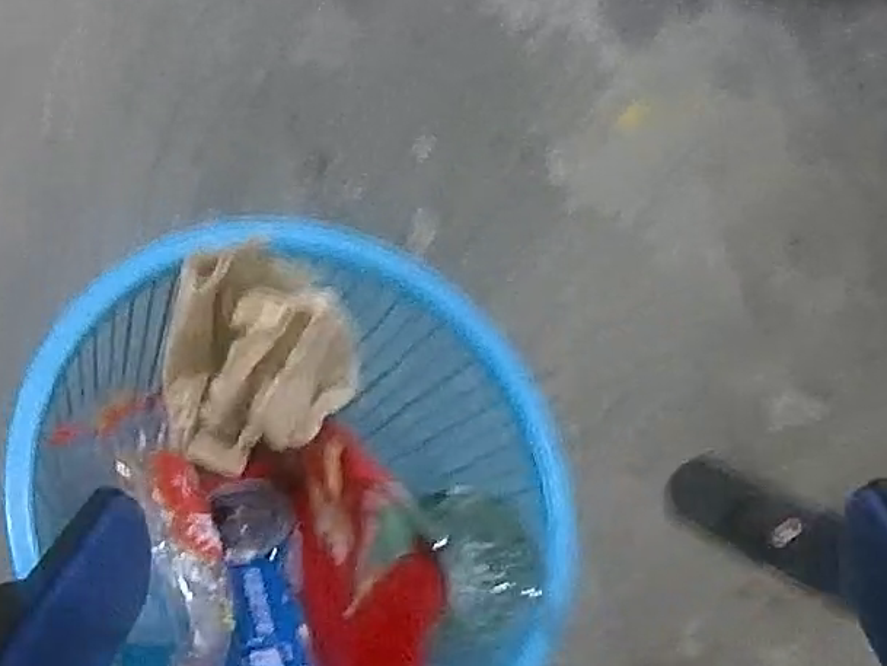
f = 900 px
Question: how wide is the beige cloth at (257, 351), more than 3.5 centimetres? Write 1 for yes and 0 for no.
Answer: 1

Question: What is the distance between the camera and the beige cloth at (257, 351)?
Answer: 35.0 centimetres

